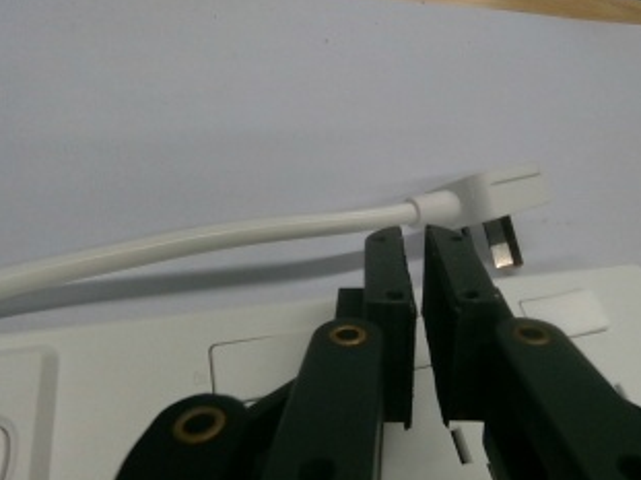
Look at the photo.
Is the flat plug located at <501, 194> further back in the scene than the spot at pixel <617, 235>? Write 1 for yes and 0 for no.
0
Let me know the depth of the spot at pixel <615, 104>. Tell me briefly.
Approximately 27.1 cm.
What distance separates the spot at pixel <619, 314> from the camera? Answer in a sentence.
The depth is 13.6 cm.
Tell me how far into the scene the spot at pixel <223, 192> sits, measured from the camera. Tell me briefly.
16.1 cm or so.
Need to know if the spot at pixel <633, 11> is further from the camera than the spot at pixel <522, 56>. Write 1 for yes and 0 for no.
1
From the camera, how far is the spot at pixel <388, 40>? Tell me briefly.
24.7 cm.
